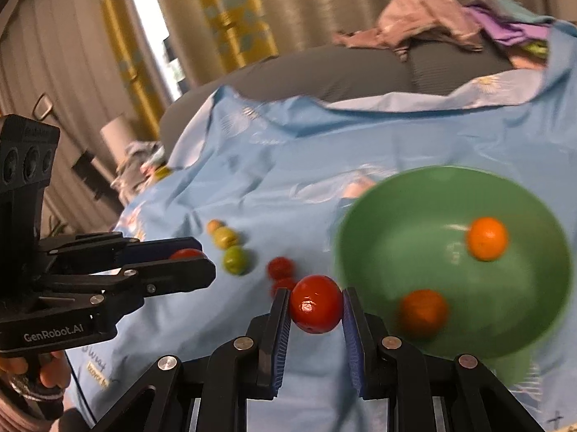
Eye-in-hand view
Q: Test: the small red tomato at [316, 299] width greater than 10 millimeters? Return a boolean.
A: true
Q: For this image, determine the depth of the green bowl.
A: By my estimate, the green bowl is 269 millimeters from the camera.
